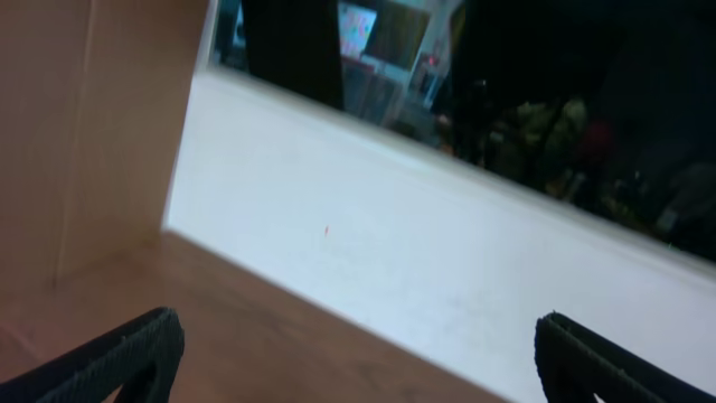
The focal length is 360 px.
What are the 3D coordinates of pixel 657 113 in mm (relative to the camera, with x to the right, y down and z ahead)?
(464, -139, 562)

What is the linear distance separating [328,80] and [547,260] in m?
0.505

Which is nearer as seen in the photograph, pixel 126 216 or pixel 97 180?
pixel 97 180

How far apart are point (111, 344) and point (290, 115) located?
0.625 metres

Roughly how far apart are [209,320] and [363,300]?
0.287m

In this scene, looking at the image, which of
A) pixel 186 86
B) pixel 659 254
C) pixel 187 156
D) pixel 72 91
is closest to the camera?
pixel 72 91

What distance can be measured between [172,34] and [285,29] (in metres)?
0.196

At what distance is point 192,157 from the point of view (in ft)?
2.464

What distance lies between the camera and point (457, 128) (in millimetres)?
655

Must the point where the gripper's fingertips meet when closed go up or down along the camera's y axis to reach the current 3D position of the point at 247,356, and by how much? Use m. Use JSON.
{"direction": "down", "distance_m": 0.221}

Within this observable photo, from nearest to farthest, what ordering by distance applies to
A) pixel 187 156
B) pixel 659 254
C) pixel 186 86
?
pixel 659 254, pixel 186 86, pixel 187 156

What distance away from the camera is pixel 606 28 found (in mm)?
552

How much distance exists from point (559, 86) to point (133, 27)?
2.209ft

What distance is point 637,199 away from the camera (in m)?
0.603

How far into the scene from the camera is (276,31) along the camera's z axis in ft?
2.263

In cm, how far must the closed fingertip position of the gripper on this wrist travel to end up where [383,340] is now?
68.7

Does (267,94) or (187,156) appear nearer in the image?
(267,94)

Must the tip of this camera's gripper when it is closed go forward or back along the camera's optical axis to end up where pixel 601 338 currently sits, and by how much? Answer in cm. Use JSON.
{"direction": "back", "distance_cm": 1.9}

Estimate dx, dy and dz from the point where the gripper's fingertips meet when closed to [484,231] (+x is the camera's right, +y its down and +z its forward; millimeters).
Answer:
(212, 15, 523)

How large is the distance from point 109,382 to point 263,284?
0.727 m

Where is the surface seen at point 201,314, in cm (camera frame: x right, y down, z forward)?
(-28.3, 19.9, 64.5)

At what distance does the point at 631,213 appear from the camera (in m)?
0.611

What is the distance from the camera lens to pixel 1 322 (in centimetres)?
51.7

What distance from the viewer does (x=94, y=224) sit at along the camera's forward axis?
62.7 cm

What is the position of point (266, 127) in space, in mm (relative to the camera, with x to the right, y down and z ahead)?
(-176, -141, 683)

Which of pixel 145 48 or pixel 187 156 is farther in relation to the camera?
pixel 187 156

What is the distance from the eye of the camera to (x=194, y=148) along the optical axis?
0.744 meters
